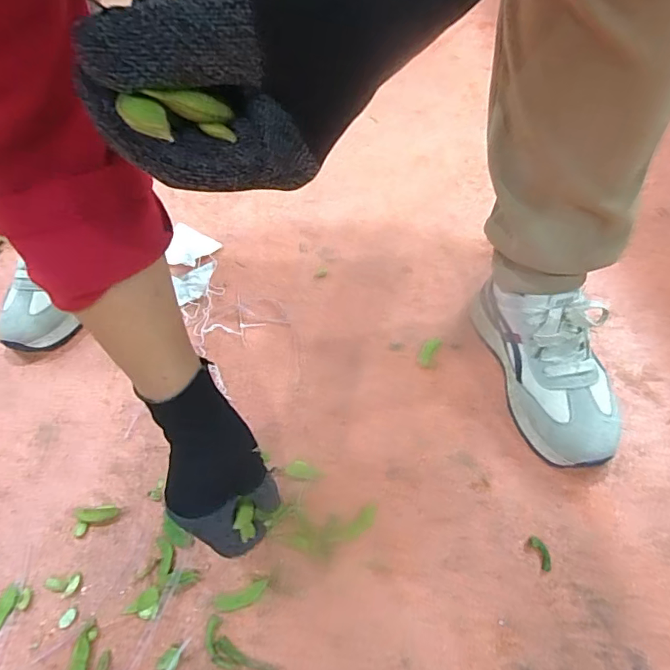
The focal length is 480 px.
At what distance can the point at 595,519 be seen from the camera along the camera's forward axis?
16.96 inches

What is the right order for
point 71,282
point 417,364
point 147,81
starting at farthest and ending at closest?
point 417,364 > point 71,282 > point 147,81

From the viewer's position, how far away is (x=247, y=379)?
1.855 ft

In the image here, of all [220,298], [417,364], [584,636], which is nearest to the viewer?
[584,636]

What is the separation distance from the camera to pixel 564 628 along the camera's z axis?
0.38m

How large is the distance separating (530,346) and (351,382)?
0.642 ft

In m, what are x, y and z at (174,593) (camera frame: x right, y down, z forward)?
(-0.137, 0.221, 0.410)

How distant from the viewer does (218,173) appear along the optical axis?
6.63 inches

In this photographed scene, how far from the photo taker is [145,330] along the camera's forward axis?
0.31 m

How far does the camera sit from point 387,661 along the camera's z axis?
1.232ft

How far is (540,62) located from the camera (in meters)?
0.33

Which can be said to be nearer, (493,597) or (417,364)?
(493,597)

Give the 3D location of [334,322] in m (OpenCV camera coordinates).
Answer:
(0.000, -0.015, 0.607)

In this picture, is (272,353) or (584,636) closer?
(584,636)

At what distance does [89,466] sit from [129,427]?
2.13 inches

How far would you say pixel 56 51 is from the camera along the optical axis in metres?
0.20

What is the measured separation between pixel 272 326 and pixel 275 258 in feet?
0.48

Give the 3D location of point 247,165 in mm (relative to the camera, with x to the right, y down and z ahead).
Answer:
(-31, -60, 171)

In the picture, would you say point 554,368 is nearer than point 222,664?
No

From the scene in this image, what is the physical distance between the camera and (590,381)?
0.46 meters

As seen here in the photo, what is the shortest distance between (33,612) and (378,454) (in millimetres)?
334

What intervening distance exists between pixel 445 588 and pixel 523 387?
20.3 centimetres

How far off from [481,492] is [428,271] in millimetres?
322
